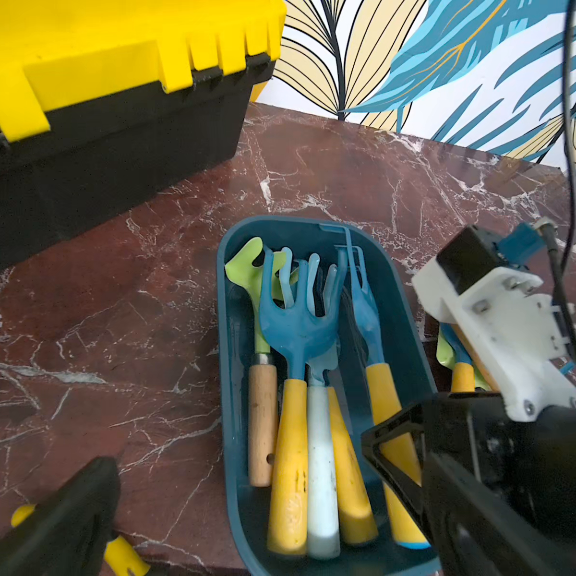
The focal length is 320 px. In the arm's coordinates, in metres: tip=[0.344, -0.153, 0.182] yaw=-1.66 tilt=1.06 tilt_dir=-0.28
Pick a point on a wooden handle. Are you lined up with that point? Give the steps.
Wooden handle: at (262, 377)
Where the gripper would land if it went straight down: (195, 488)
Gap right in the picture ~ 0.040 m
Gap up in the picture ~ 0.070 m
Picture right, in the arm's axes = (cos(yaw), sin(yaw)) = (cos(-1.66), sin(-1.66)) = (-0.089, -0.996)
Picture up, in the arm's axes = (-sin(yaw), cos(yaw)) = (0.996, -0.089)
Move = gap right * picture right + gap up * picture up = 0.040 * (-0.089, -0.996) + 0.070 * (0.996, -0.089) = (0.066, -0.046) m
Target = tip + move = (0.344, -0.153) + (0.066, -0.046) = (0.410, -0.199) m
Length of the move = sqrt(0.066**2 + (-0.046)**2) = 0.080 m
Lined up (within 0.02 m)? 0.080 >= 0.02, so no
